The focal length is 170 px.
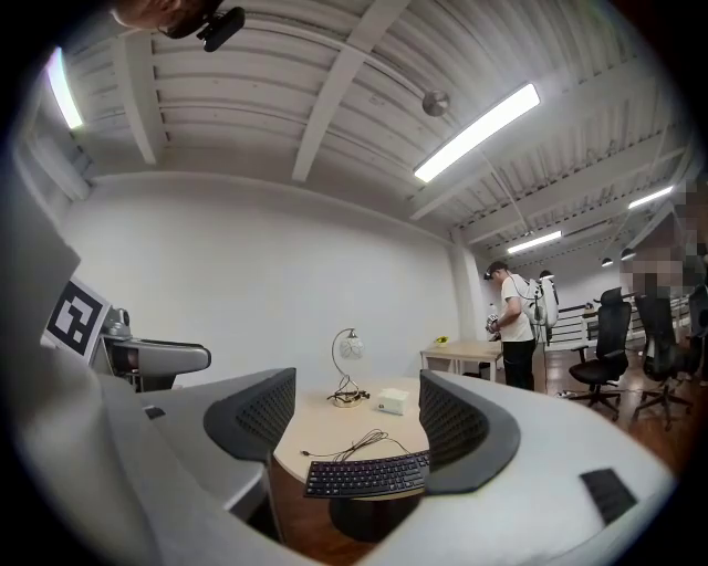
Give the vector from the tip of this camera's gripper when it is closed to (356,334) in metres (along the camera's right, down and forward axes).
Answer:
(0.014, 0.462, 1.575)

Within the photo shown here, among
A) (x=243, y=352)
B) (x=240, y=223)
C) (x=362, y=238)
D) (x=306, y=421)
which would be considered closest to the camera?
(x=306, y=421)

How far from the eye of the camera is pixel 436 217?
2778mm

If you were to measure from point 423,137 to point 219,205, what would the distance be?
7.003 feet

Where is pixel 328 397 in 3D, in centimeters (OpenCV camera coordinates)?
(-16.5, 66.3, 86.5)

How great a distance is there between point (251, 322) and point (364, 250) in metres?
1.39

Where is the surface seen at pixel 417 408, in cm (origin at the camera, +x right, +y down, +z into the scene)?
(29.5, 59.6, 66.9)

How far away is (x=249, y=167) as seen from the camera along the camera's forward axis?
1.34 meters

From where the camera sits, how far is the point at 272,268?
1403mm

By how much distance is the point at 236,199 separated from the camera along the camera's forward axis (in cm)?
131.9

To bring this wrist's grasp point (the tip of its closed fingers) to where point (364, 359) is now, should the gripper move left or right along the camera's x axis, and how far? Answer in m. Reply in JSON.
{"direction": "right", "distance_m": 0.095}

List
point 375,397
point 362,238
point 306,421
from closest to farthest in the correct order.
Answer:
point 306,421, point 375,397, point 362,238

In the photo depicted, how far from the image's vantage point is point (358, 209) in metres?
1.98

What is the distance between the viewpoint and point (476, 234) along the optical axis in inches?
108.53

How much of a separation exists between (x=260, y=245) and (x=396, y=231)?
1.76m

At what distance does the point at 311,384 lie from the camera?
1.36 metres

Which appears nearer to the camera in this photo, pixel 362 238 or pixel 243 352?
pixel 243 352

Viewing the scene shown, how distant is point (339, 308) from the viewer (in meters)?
1.64

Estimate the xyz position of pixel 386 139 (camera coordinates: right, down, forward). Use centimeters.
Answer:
(31.7, -150.6, 140.1)

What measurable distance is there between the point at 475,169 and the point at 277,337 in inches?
103.92

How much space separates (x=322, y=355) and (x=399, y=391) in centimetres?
93.1

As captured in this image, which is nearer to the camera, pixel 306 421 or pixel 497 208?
pixel 306 421

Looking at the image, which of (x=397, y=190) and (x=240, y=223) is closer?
(x=240, y=223)

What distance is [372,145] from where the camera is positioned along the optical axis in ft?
4.84

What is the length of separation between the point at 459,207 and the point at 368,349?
270.4 cm

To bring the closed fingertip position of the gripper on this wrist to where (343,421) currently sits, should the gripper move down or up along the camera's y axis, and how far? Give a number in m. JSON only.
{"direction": "down", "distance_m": 0.543}

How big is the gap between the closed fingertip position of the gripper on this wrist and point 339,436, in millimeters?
656
